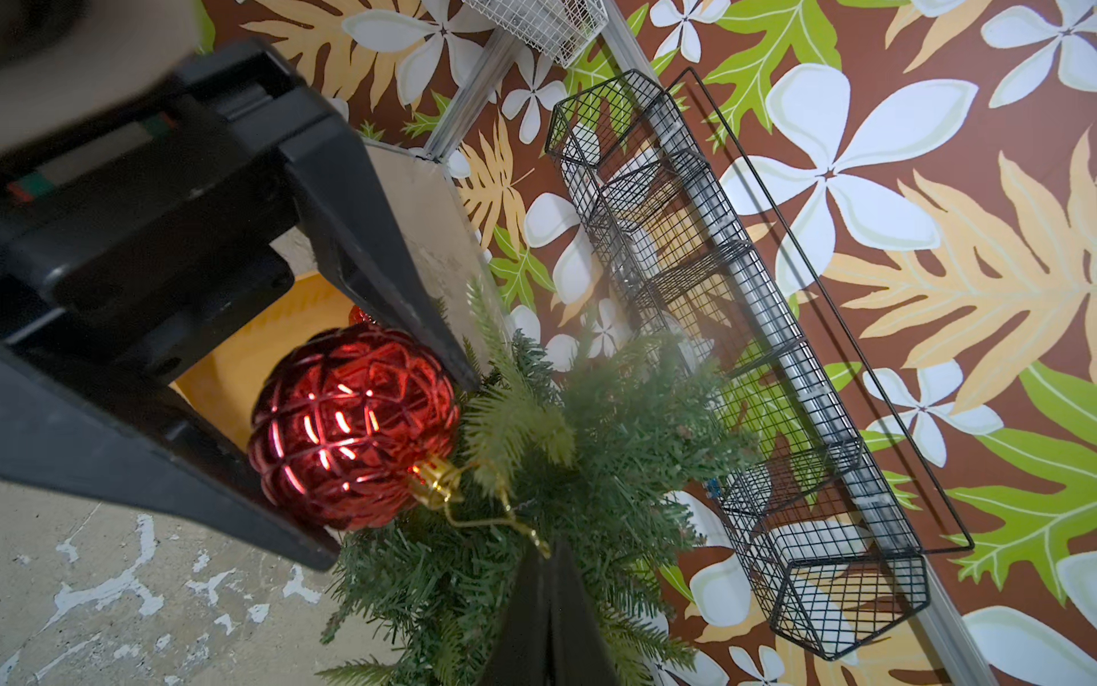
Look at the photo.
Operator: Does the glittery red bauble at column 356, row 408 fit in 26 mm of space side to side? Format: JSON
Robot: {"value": false}
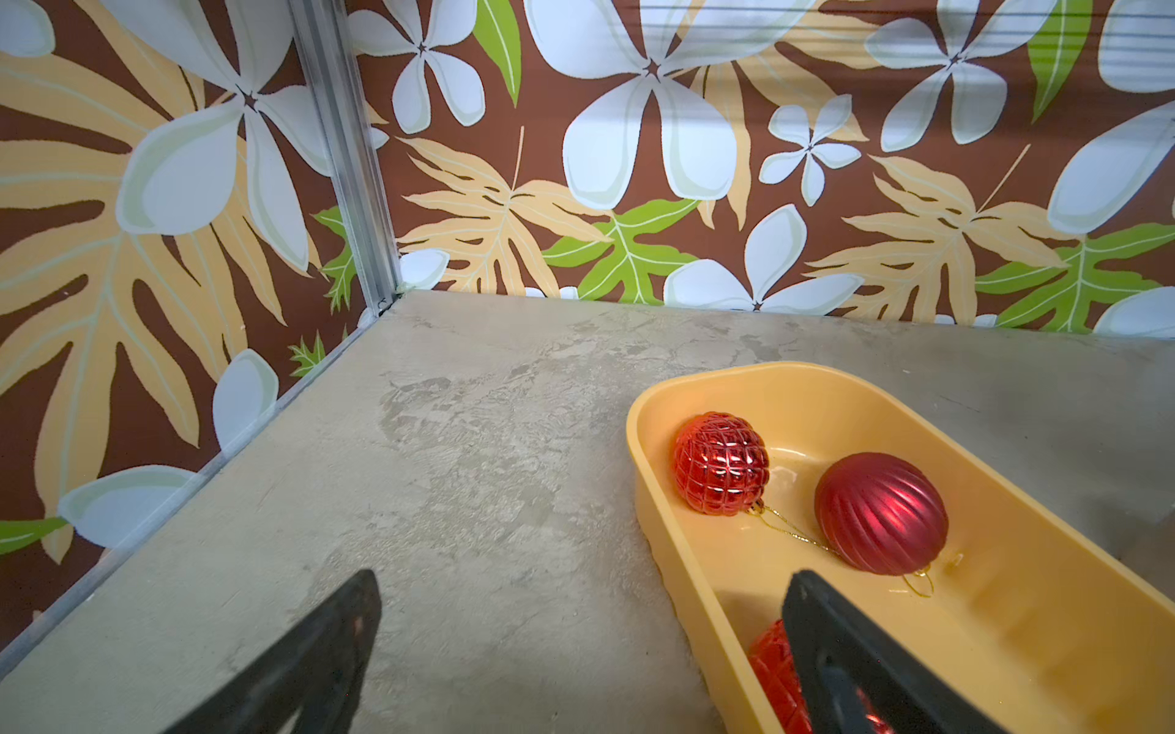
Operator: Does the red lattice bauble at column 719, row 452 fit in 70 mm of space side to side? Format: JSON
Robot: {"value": true}
